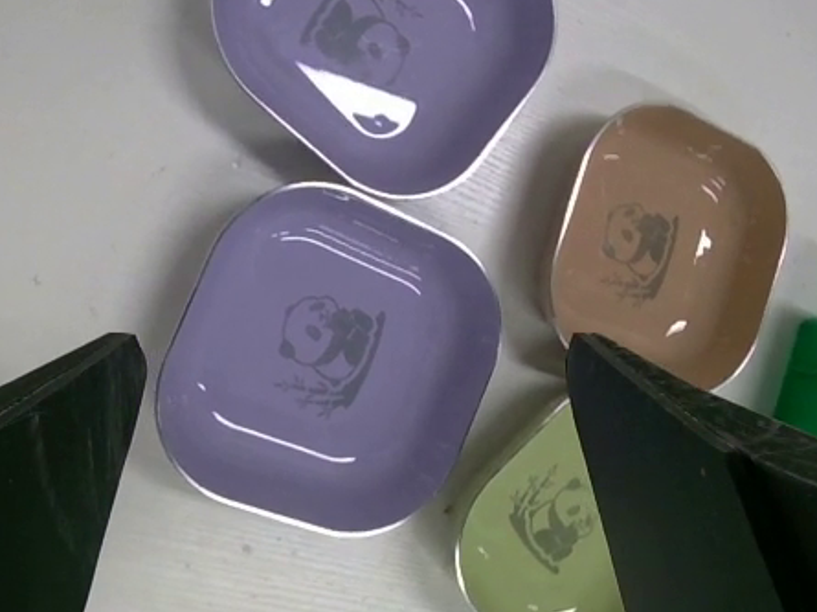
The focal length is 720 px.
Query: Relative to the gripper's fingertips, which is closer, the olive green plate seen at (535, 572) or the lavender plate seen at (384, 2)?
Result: the lavender plate
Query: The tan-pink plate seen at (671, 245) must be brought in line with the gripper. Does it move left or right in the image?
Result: left
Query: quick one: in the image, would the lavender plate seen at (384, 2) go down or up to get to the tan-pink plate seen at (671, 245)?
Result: down
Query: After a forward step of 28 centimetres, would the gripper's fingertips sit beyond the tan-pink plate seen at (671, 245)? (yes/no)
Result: yes
